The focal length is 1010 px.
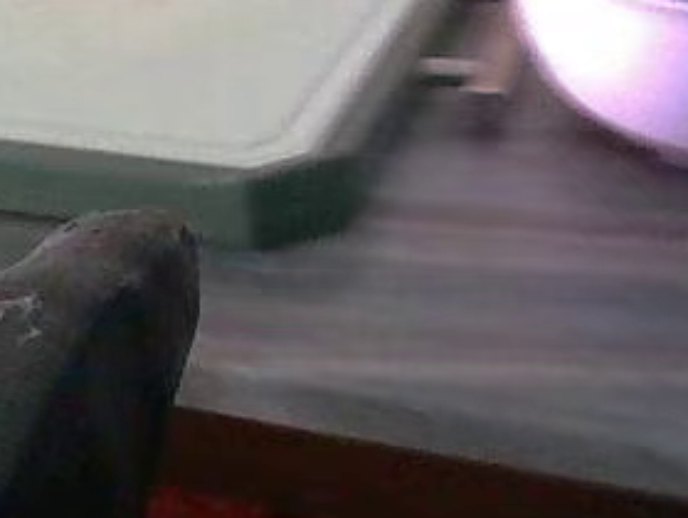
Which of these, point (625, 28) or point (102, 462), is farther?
point (625, 28)

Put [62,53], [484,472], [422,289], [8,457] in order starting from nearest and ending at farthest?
[8,457] < [484,472] < [422,289] < [62,53]

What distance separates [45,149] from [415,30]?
13.5 cm

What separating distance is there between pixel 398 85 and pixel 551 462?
0.139 meters

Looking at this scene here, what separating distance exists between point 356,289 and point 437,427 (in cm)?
4.5

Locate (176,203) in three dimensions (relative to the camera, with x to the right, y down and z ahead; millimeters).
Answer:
(-42, -14, 260)

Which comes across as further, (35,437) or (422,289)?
(422,289)

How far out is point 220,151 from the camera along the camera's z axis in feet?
0.857

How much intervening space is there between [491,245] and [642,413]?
67mm

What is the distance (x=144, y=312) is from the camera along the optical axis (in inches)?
3.35

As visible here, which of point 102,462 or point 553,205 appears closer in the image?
point 102,462

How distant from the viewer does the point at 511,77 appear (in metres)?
0.313

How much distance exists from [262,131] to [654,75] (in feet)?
0.341

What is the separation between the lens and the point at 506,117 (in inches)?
12.47

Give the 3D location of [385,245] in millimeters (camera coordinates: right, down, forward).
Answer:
(11, -4, 259)

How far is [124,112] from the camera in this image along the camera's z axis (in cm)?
28.4

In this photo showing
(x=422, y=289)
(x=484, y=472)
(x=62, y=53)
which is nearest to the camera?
(x=484, y=472)

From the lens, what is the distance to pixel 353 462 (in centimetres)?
22.5

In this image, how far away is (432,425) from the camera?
8.45 inches

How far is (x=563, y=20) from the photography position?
258 mm

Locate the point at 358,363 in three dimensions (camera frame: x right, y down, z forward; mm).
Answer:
(4, 23, 223)

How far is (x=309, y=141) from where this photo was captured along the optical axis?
26.4 cm

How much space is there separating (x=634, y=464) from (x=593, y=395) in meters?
0.016
